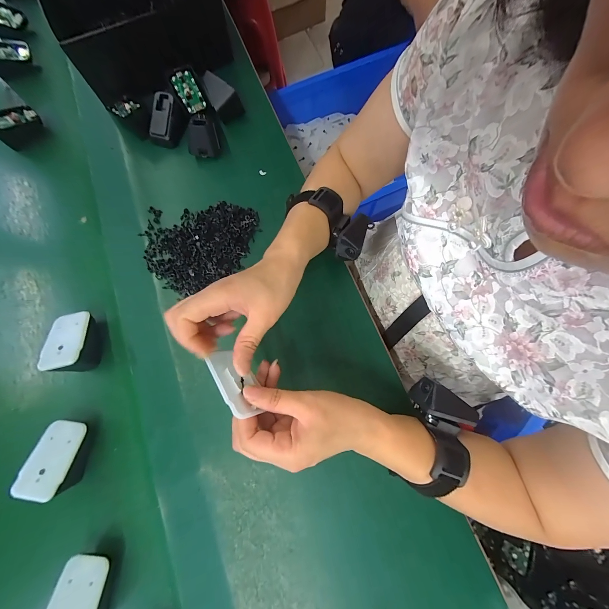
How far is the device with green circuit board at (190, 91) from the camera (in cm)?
40.4
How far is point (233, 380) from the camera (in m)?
0.22
